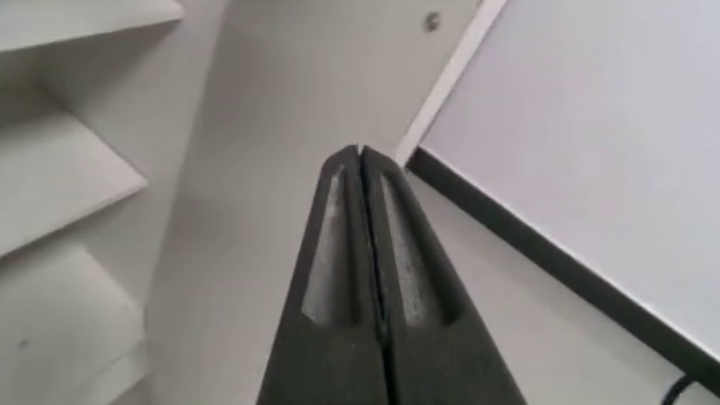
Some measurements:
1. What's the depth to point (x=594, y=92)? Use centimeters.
roughly 81.2 cm
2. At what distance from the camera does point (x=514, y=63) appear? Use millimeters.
roughly 861 mm
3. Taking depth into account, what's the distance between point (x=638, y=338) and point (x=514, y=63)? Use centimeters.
roughly 50.3 cm
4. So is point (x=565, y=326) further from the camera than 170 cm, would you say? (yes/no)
no
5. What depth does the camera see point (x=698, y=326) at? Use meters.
roughly 0.868 m
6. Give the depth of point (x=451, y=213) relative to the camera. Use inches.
roughly 39.6 in
